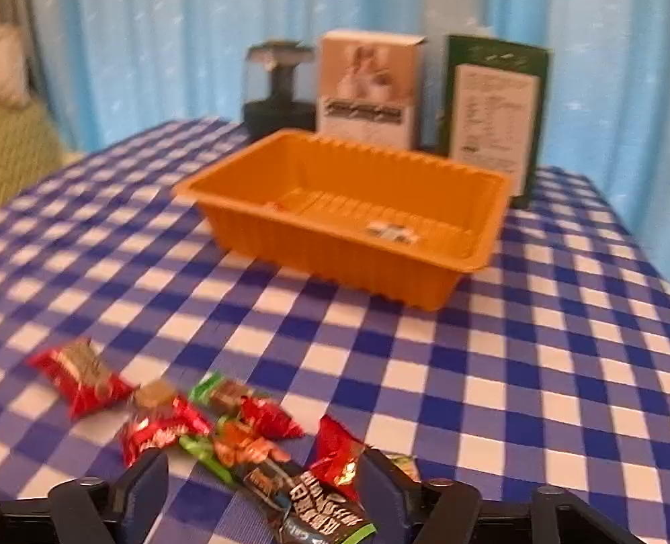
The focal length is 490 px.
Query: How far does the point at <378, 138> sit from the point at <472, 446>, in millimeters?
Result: 497 millimeters.
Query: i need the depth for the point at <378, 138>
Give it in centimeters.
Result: 68.3 centimeters.
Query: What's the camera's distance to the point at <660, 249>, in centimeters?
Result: 80.2 centimeters.
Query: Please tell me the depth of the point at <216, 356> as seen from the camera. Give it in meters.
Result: 0.334 meters.
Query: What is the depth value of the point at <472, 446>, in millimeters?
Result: 278 millimeters.
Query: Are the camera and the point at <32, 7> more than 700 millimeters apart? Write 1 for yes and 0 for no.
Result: 1
